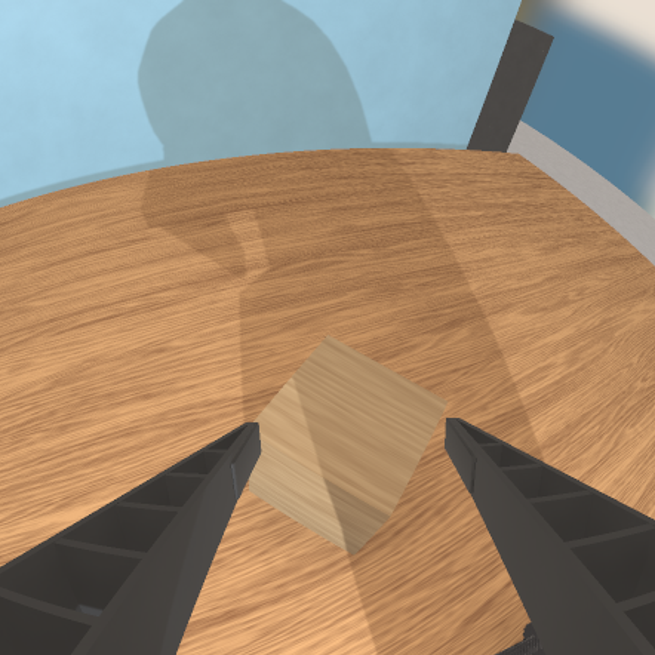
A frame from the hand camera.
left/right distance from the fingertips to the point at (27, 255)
left by 27.7 centimetres

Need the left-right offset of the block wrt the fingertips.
left by 0.4 centimetres

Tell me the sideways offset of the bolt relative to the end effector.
right by 8.1 centimetres

